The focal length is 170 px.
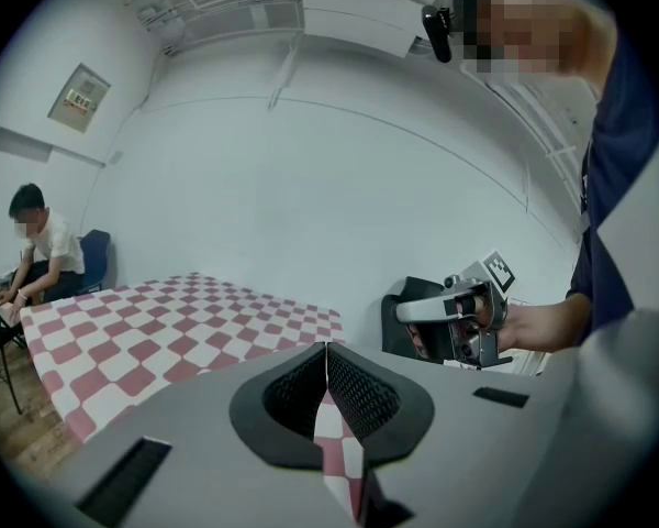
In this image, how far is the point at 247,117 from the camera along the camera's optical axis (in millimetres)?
885

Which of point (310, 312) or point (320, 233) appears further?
point (320, 233)

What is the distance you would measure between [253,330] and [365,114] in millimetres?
1477

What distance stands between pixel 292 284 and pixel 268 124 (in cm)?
112.2

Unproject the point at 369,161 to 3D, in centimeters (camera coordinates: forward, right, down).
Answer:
(96.6, 26.7, -67.5)

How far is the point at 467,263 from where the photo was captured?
3.501 feet

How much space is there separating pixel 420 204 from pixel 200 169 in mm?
1573

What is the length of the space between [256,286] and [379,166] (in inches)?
44.24

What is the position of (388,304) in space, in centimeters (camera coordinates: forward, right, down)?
(95.7, 35.4, 24.3)

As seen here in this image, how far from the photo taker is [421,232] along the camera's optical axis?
1.03m

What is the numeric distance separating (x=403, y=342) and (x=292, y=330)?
645mm

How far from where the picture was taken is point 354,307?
3.429 feet

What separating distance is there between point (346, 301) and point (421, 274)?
54.5 centimetres

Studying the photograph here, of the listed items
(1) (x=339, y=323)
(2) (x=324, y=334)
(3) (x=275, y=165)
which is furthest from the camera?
(3) (x=275, y=165)

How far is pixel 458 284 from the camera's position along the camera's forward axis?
219mm

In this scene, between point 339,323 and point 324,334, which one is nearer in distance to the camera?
point 324,334

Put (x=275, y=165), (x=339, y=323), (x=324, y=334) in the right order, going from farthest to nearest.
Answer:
(x=275, y=165)
(x=339, y=323)
(x=324, y=334)

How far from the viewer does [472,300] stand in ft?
0.58

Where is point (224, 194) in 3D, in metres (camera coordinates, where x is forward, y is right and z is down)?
(0.937, -0.697, -0.462)

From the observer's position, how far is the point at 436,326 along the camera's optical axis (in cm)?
21.7

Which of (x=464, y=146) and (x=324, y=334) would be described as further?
(x=464, y=146)

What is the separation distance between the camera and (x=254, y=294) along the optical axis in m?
0.94

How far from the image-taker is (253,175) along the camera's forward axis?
3.074 ft
